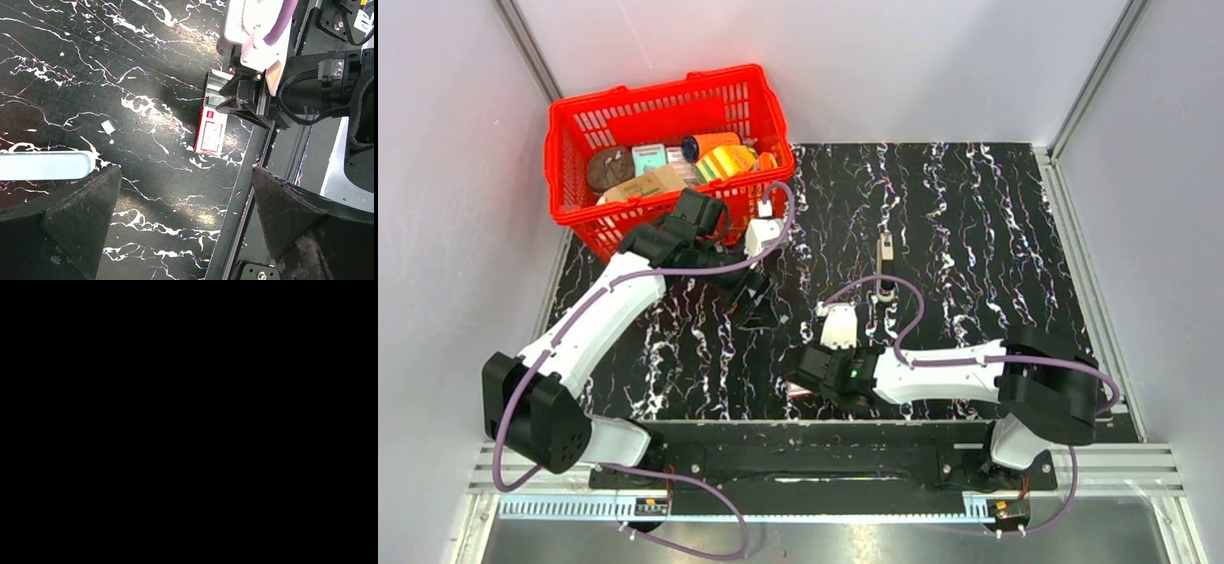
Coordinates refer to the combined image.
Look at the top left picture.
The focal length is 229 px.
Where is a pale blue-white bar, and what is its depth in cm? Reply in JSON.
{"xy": [47, 165], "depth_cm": 24.3}
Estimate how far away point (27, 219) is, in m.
0.06
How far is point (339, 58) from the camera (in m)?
0.19
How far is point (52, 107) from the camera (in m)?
0.28
